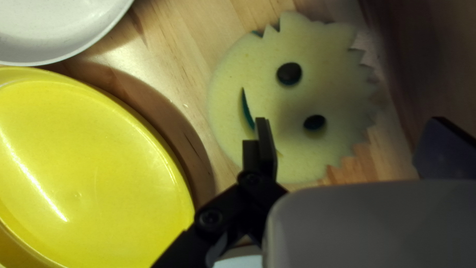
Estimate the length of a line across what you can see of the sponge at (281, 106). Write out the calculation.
True size ~ 10.9 cm
Endpoints: (219, 144), (361, 59)
Apparent size = sqrt((361 - 219)**2 + (144 - 59)**2) = 165 px
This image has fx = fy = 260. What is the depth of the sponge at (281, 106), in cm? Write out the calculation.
Depth = focal length * true size / apparent size = 260 * 10.9 / 165 = 17.2 cm
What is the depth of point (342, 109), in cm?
16.9
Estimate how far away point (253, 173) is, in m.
0.106
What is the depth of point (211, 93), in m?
0.181
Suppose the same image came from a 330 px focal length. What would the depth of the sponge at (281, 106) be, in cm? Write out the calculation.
Depth = focal length * true size / apparent size = 330 * 10.9 / 165 = 21.8 cm
